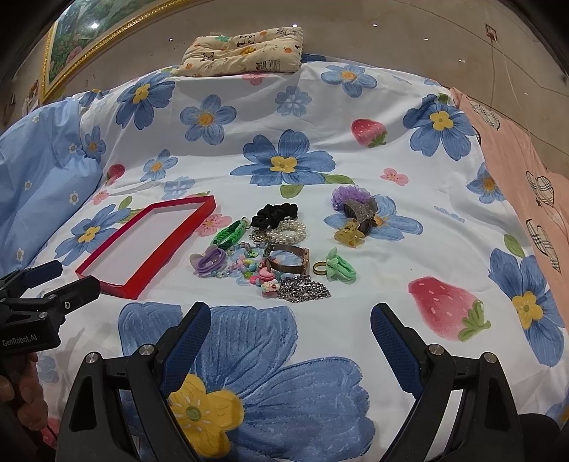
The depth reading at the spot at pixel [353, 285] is 10.1in.
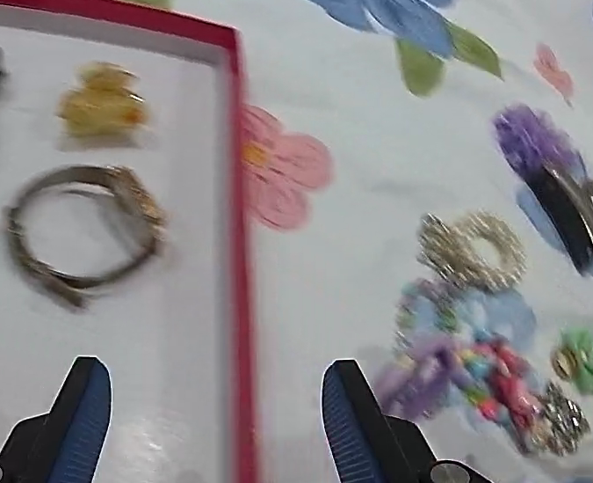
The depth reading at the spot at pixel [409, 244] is 12.2in.
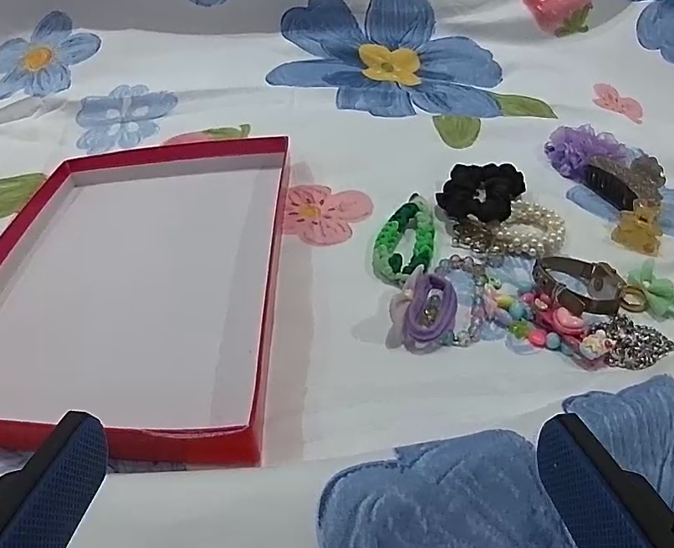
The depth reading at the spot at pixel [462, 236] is 14.2in.
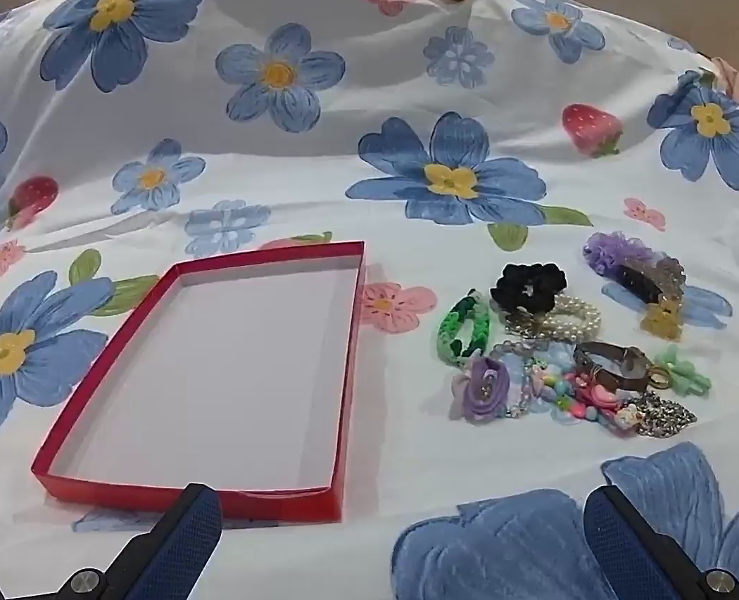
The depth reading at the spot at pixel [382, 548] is 6.3in.
